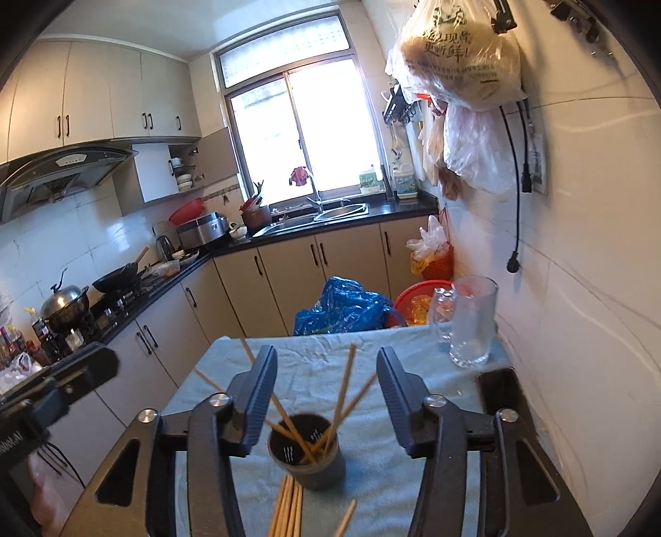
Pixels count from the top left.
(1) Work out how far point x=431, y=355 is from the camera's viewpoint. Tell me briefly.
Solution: 0.453 meters from the camera.
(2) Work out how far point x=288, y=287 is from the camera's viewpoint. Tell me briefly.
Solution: 1.592 meters from the camera.
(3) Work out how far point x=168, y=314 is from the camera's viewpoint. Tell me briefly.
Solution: 1.143 meters from the camera.
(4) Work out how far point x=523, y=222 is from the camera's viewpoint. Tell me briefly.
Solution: 0.437 meters from the camera.
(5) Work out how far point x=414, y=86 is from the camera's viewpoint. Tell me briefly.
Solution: 0.384 meters from the camera.
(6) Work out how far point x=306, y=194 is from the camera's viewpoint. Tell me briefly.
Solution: 1.940 meters from the camera.
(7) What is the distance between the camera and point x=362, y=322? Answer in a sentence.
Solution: The depth is 0.724 meters.
